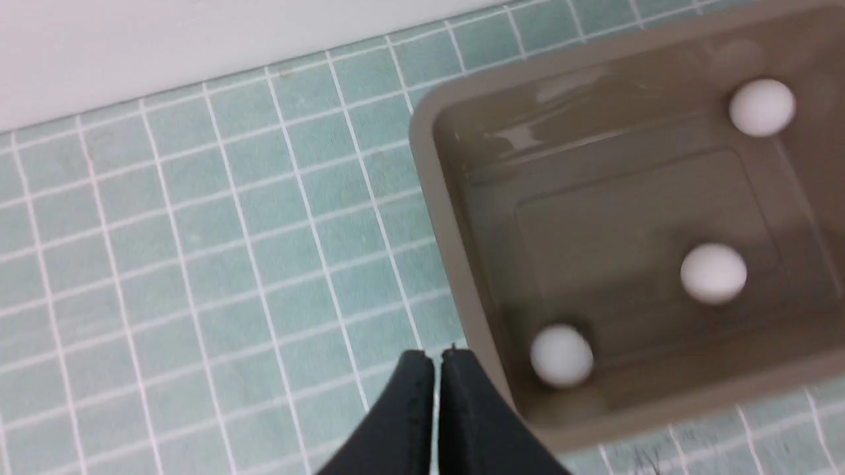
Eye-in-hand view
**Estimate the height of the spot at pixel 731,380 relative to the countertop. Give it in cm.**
It's 8.4 cm up.

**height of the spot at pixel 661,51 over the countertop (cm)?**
Its height is 9.5 cm.

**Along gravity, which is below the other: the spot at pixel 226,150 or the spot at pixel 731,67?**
It's the spot at pixel 226,150.

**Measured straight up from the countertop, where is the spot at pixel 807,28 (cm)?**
Its height is 8.2 cm.

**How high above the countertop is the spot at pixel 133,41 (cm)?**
It's 6.8 cm up.

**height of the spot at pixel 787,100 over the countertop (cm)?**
It's 4.1 cm up.

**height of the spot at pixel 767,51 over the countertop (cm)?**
It's 6.3 cm up.

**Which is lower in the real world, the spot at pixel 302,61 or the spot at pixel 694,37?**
It's the spot at pixel 302,61.

